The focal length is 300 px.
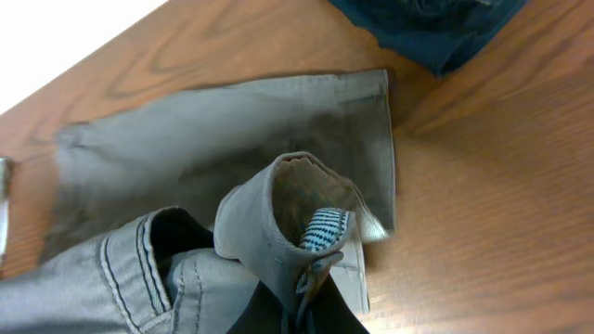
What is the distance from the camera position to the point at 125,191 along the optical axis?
0.423 m

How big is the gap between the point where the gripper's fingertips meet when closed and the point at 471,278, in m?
0.224

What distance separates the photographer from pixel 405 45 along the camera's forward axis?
0.895 feet

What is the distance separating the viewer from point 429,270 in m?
0.264

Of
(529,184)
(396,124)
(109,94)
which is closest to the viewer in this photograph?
(529,184)

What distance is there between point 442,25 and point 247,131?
8.98 inches

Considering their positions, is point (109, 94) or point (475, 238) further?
point (109, 94)

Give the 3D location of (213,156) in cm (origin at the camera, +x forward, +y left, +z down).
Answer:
(37.7, 10.2, -1.2)

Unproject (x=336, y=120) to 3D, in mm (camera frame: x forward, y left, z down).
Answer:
(325, -46, -49)

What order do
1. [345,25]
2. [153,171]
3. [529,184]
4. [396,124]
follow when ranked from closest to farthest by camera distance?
1. [529,184]
2. [396,124]
3. [345,25]
4. [153,171]

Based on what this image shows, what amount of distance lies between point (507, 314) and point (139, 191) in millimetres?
429

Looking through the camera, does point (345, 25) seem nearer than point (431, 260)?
No

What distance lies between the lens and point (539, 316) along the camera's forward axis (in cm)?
23.0

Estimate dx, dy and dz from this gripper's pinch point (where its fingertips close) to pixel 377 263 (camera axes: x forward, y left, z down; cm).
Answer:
(18.6, -7.8, 5.6)

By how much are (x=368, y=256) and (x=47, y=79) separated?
63.4cm

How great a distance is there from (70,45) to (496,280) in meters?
0.661

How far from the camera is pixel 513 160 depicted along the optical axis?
25.6cm

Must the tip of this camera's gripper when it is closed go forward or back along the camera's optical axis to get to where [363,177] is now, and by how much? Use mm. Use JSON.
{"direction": "forward", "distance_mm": 206}

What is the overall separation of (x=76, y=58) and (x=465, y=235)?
64.0 cm

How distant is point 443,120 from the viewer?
0.284 m

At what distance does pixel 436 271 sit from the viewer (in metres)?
0.261

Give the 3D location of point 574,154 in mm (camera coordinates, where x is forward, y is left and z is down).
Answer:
(241, -226, -9)

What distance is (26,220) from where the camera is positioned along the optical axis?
496 mm

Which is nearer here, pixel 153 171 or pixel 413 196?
pixel 413 196

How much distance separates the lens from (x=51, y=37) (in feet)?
1.547

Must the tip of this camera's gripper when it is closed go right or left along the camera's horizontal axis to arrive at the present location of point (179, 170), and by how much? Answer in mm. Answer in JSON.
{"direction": "left", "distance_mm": 150}

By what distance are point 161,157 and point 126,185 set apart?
71 millimetres
